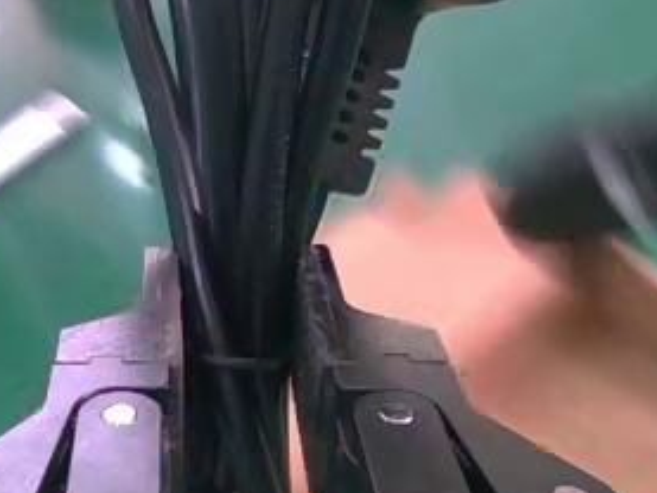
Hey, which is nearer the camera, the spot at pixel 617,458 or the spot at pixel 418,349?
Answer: The spot at pixel 418,349.
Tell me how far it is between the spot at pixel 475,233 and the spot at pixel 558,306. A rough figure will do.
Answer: Approx. 6 centimeters.
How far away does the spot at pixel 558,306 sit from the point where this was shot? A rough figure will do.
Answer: Approx. 55 centimeters.
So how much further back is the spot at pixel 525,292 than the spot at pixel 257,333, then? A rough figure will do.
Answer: Approx. 39 centimeters.
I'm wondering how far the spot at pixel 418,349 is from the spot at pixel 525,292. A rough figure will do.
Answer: Approx. 42 centimeters.
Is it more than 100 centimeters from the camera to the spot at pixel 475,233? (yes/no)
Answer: No.
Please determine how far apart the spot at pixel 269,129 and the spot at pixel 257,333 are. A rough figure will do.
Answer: Approx. 3 centimeters.
